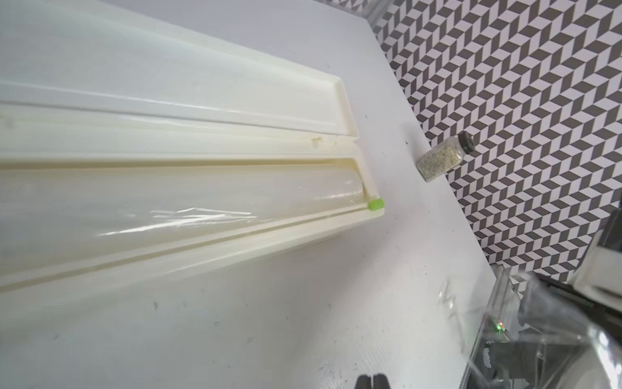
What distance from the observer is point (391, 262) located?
16.12 inches

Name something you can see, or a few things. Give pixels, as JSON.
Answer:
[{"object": "plastic wrap", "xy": [583, 367]}]

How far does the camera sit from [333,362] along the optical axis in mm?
295

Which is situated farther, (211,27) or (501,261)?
(501,261)

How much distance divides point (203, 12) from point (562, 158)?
70.4cm

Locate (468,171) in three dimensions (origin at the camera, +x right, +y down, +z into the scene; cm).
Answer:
(40.7, -5.5, 65.2)

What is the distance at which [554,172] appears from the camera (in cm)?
53.3

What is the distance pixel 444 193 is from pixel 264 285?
53.8 centimetres

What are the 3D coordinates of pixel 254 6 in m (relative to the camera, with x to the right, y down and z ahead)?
(-0.087, -0.284, 0.477)

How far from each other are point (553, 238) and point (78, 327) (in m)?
0.817

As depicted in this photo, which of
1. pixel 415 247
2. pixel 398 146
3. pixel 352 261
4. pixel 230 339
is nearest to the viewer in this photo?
pixel 230 339

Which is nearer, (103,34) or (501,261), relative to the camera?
(103,34)

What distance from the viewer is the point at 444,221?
0.592 m

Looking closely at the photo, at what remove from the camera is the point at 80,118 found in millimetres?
183

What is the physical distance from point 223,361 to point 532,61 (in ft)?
2.369

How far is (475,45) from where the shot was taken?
1.935ft

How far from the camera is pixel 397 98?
680 millimetres

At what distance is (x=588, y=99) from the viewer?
1.542ft
